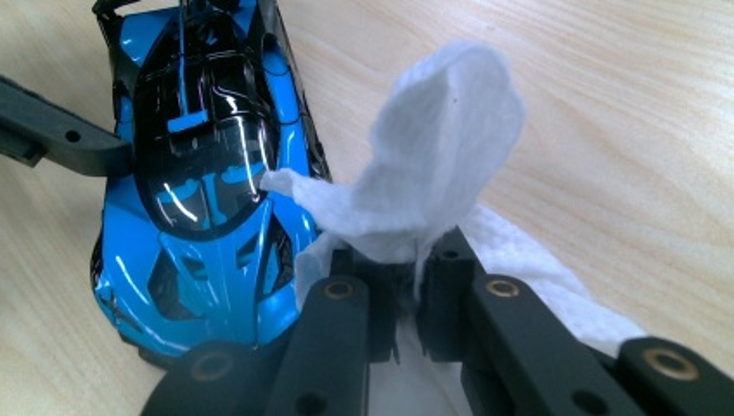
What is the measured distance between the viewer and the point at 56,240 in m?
0.132

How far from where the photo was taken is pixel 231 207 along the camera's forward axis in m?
0.102

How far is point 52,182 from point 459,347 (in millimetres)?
163

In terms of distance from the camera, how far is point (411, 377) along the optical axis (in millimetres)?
79

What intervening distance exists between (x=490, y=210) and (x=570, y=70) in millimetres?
72

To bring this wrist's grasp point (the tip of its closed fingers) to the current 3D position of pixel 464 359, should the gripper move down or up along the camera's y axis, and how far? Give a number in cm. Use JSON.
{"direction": "down", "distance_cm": 2.2}

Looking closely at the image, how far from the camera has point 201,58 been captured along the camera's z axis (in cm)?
11.9

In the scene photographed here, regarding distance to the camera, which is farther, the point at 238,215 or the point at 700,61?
the point at 700,61

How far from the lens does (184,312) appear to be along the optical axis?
3.71 inches

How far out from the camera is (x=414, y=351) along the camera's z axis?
8.1 centimetres

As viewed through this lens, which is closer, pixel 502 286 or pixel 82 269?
pixel 502 286

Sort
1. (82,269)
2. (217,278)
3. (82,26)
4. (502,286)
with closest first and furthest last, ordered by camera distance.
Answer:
(502,286) < (217,278) < (82,269) < (82,26)

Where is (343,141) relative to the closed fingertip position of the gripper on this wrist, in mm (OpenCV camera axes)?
(-17, -31, 27)

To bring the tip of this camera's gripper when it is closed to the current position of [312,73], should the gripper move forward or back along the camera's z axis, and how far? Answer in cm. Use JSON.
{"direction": "forward", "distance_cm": 4.6}

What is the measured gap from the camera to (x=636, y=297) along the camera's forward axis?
10.2 centimetres

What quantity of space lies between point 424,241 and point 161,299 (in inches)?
2.69

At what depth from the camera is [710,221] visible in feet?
0.359

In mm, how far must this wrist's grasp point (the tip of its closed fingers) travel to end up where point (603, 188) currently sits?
68

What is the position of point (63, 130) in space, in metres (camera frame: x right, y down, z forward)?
(-0.074, -0.019, 0.091)

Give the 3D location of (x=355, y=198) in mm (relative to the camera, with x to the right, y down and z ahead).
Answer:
(-2, -2, 76)

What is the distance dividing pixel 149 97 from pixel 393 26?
0.106 m

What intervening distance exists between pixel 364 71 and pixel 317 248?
9.7 cm

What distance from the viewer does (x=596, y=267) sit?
0.107 metres

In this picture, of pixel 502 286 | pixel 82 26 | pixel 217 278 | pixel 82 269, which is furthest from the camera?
pixel 82 26

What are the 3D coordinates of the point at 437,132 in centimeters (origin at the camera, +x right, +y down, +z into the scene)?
(1.3, -1.4, 7.1)

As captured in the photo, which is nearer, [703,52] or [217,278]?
[217,278]

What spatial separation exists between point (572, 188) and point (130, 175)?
0.135 m
